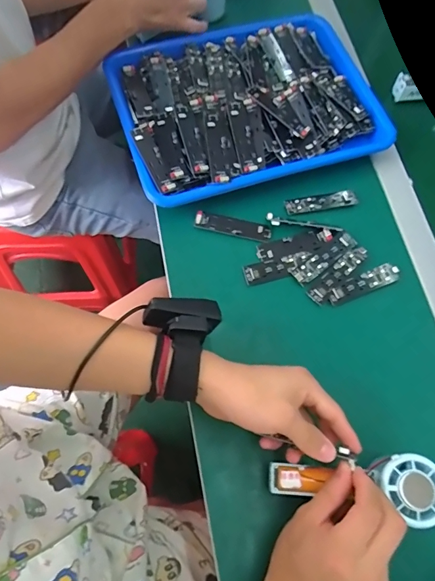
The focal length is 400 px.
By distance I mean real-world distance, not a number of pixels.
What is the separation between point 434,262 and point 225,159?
0.290 metres

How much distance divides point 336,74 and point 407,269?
291 millimetres

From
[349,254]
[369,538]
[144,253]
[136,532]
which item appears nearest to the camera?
[369,538]

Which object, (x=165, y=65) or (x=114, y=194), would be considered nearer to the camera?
(x=165, y=65)

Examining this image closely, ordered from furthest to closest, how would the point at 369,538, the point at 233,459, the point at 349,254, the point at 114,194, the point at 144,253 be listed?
the point at 144,253
the point at 114,194
the point at 349,254
the point at 233,459
the point at 369,538

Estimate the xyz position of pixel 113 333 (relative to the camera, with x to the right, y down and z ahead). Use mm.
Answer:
(-89, 37, 345)

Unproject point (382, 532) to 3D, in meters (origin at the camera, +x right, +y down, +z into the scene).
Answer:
(0.126, 0.185, 0.308)

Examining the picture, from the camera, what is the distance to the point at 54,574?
0.327m

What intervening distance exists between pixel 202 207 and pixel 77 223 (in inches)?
13.63

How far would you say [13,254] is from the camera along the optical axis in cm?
84.6

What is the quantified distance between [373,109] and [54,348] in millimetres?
505

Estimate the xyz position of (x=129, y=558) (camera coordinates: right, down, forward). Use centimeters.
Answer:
(-10.9, 33.0, 49.5)

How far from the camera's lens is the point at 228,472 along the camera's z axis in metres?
0.406

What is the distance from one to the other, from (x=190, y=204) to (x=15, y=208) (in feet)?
1.205

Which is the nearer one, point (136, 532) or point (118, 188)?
point (136, 532)

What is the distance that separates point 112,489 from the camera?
0.555 metres

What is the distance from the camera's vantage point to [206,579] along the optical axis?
50.2 centimetres

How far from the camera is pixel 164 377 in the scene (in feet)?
1.130

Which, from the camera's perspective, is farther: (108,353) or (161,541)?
(161,541)

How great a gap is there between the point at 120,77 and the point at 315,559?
59.1 cm

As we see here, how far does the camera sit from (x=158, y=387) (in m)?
0.349

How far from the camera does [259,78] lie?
1.763ft

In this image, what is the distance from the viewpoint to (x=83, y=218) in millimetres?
733
